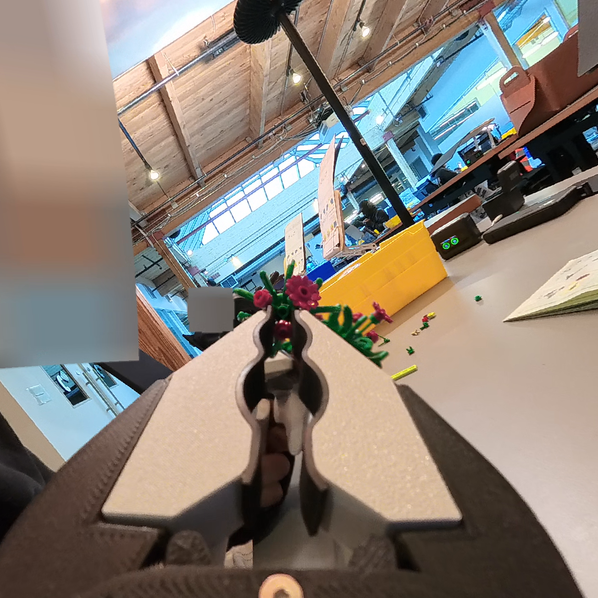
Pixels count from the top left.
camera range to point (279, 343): 0.14m
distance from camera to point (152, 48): 2.36m
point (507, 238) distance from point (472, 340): 0.36m
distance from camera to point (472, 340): 0.35m
